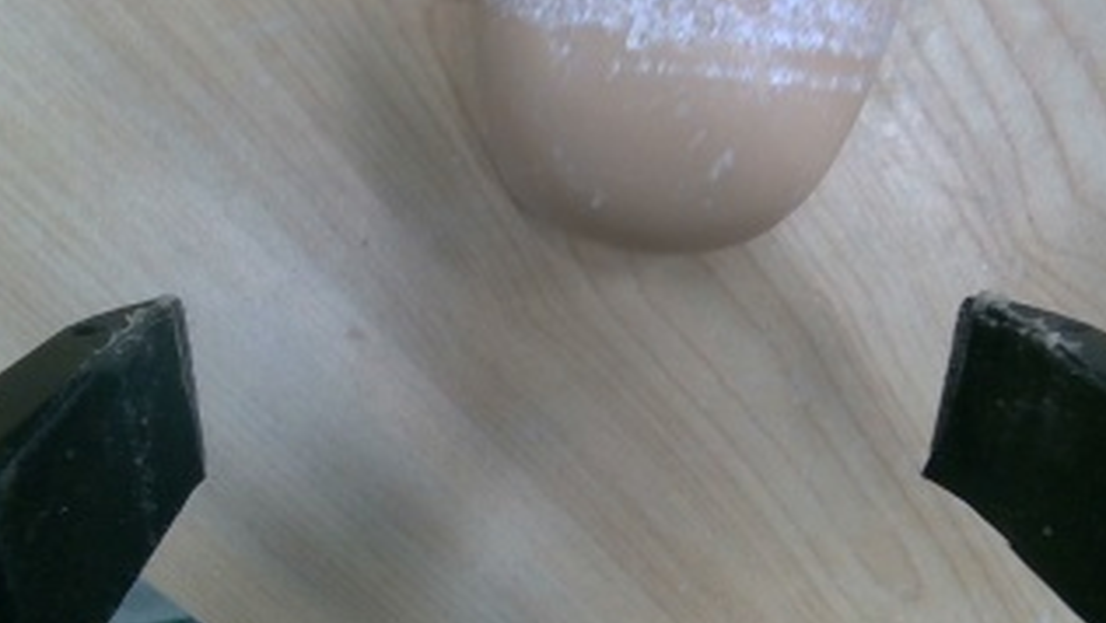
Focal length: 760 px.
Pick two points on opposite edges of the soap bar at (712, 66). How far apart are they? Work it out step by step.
Physical span ≈ 5.0 cm
Endpoints: (477, 66), (876, 66)
Span in pixels = 876 − 477 = 399 px
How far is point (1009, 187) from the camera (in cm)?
13.0
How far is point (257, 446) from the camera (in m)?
0.151
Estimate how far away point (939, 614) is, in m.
0.163
